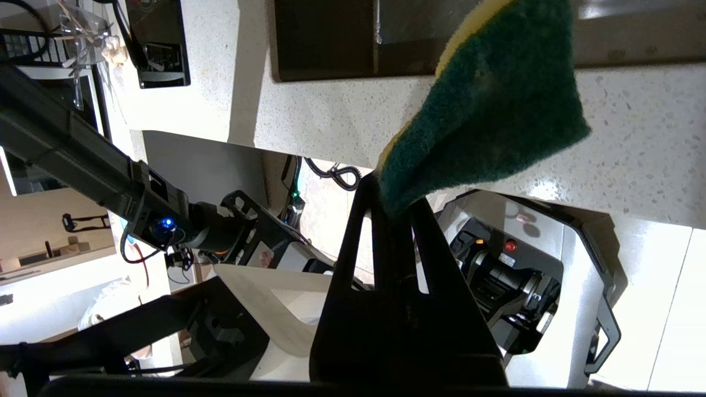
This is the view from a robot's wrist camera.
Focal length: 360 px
Is the point at 117,85 out past 2 m from the camera?
No
Which lies at a shorter distance from the camera: the point at 28,288 or the point at 121,119?
The point at 121,119
How far back from the lens is the point at 356,16 in meters? Round it.
0.61 m
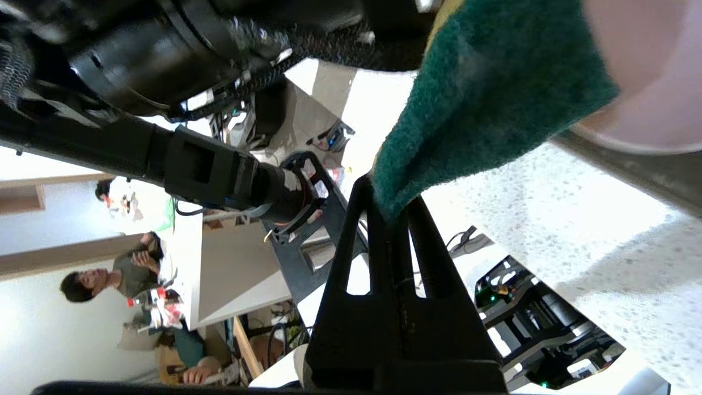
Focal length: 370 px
Is the point at 319,264 out past 0.41 m from the camera?
Yes
Which lies at a shorter distance from the camera: the point at 25,366 or the point at 527,288?
The point at 527,288
How far back from the lens is the point at 55,229 in meters? Round it.
4.09 m
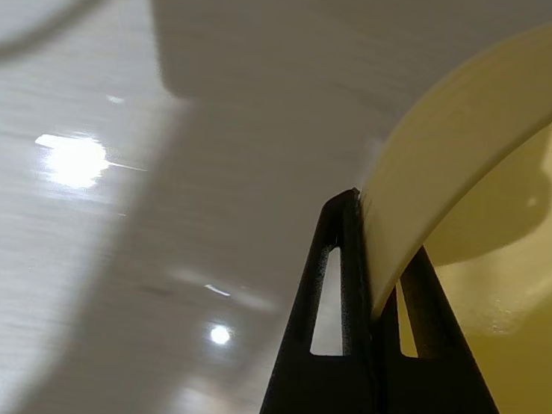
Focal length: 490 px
Is the point at 214,10 out past 0.1 m from the camera?
Yes
Which lies at a shorter distance from the camera: the point at 229,13 or the point at 38,328?
The point at 229,13
How far back from the lens is the point at 219,45 in meters? Round it.
0.22 m
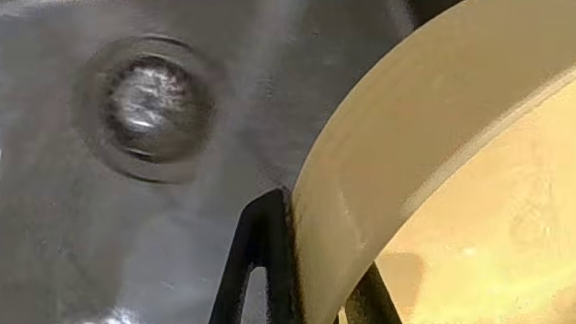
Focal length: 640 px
Is the point at 280,150 out past 0.3 m from the camera?
Yes
Which lies at a shorter distance from the camera: the point at 476,293 or the point at 140,311?
The point at 476,293
How far back from the lens is the point at 266,95 in meters? Round it.
0.53 m
